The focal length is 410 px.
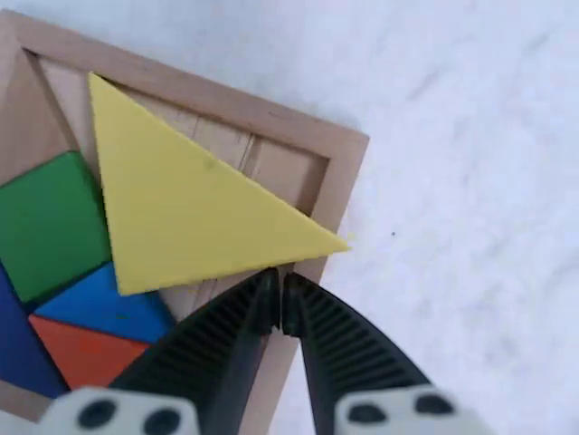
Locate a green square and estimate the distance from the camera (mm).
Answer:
(45, 222), 128 mm

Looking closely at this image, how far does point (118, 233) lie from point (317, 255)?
0.062 metres

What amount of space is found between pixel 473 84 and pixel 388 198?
0.146 feet

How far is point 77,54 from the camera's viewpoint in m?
0.125

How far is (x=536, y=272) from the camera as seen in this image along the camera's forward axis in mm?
133

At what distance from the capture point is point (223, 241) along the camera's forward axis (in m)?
0.124

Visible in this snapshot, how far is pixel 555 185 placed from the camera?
131 mm

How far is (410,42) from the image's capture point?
5.07 inches

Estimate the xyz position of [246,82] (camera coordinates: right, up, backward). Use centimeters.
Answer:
(-1.7, 4.3, -13.1)

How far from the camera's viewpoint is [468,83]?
0.425 ft

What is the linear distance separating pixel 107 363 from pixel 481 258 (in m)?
0.125

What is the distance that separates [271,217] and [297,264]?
0.066ft

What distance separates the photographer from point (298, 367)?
136mm

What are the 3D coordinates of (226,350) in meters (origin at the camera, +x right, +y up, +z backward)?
(-0.016, -0.030, -0.092)

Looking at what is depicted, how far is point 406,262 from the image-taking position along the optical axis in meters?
0.134

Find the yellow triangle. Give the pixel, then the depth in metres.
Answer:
(182, 204), 0.125 metres
